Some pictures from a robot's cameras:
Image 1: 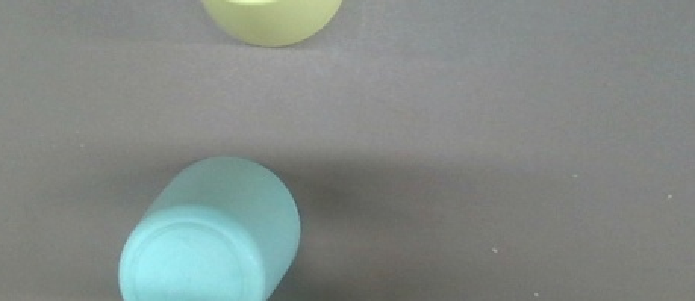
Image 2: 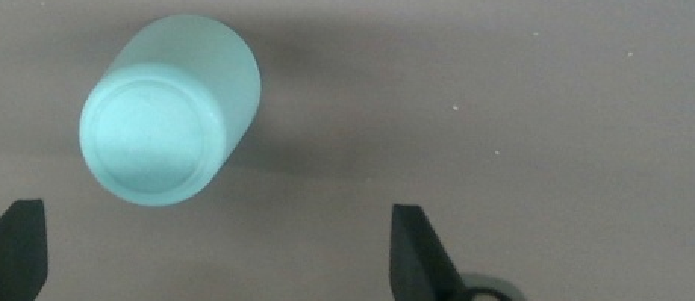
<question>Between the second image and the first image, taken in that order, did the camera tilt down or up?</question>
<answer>Up</answer>
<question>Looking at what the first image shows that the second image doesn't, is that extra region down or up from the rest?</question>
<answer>Up</answer>
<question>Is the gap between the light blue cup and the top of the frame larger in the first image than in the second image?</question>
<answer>Yes</answer>
